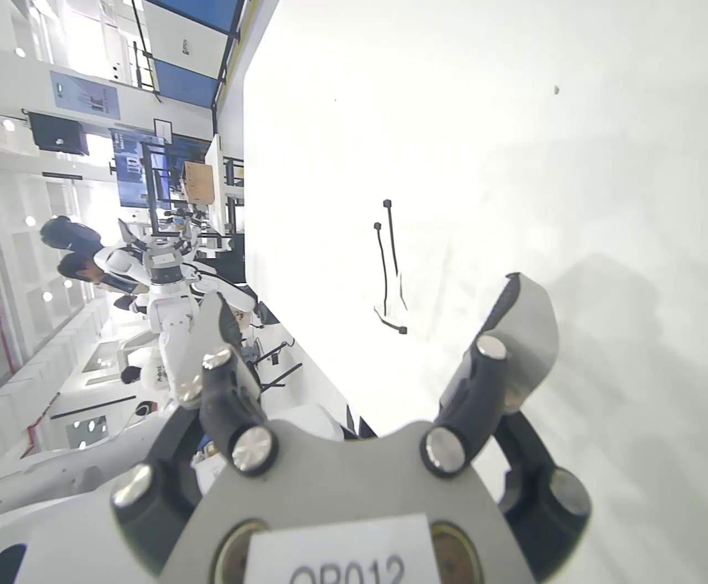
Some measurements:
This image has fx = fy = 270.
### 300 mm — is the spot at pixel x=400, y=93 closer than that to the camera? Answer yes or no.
yes

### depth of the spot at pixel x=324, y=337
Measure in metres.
about 0.358 m

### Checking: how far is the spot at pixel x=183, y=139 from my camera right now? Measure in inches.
about 151.2 in

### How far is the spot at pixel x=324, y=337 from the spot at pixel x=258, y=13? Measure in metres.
about 3.401 m

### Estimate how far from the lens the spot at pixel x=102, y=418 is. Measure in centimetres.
about 413.5 cm

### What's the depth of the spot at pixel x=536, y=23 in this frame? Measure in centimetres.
about 13.1 cm

